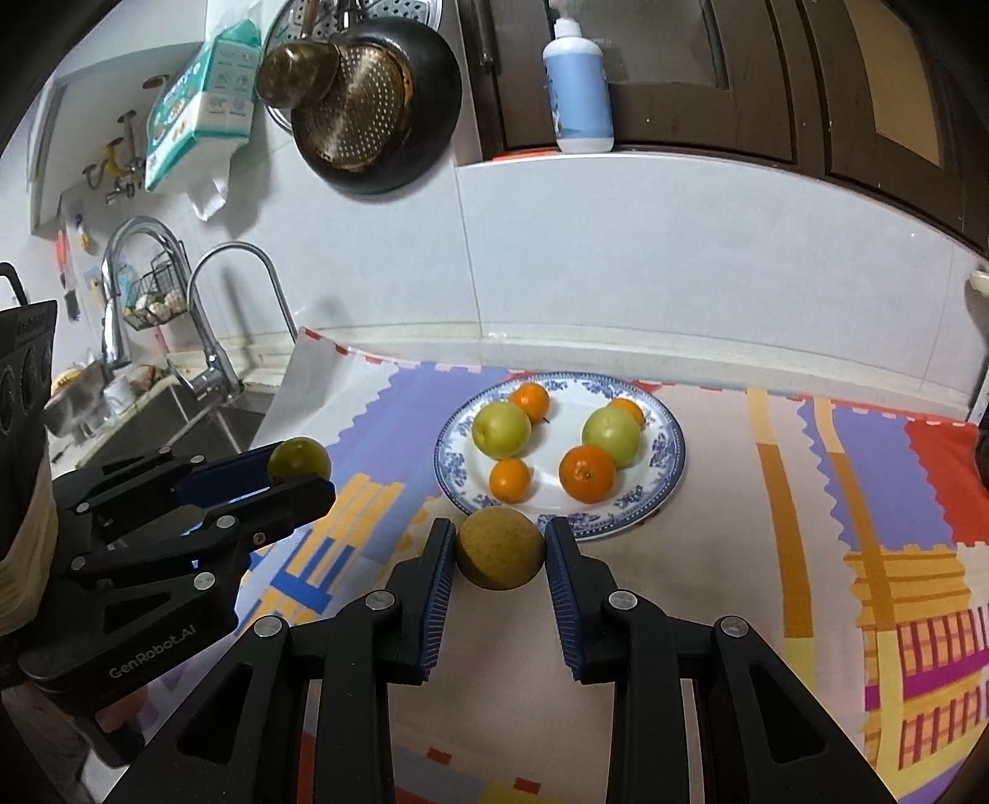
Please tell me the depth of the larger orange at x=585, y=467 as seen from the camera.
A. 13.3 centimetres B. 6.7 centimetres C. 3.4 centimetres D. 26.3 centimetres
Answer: D
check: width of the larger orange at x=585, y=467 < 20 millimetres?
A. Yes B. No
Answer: B
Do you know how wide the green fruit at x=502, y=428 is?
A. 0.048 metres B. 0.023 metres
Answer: A
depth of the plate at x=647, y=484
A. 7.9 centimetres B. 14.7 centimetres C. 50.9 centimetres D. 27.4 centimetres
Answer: D
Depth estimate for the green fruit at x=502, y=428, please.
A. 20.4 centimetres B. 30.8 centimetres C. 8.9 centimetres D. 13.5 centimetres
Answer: B
